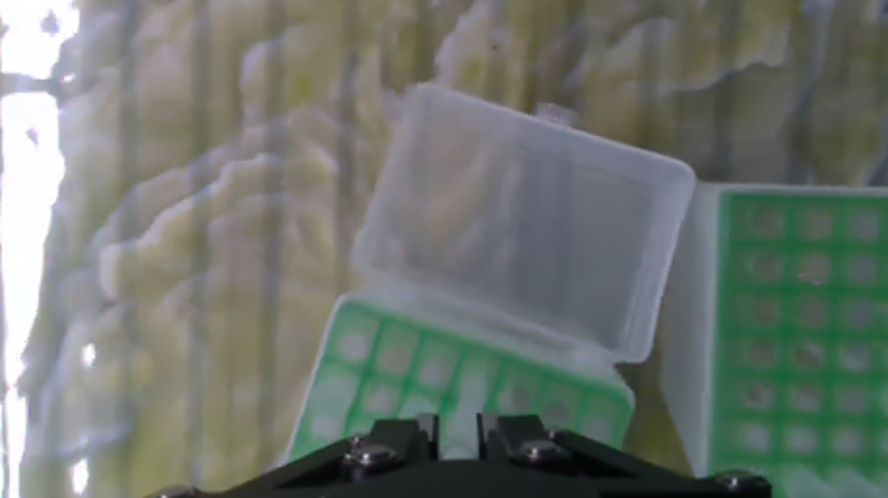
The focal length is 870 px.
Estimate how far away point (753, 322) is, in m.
0.331
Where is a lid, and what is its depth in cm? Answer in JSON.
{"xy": [526, 217], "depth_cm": 46.4}
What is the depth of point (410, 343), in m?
0.338
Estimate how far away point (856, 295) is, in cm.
32.8
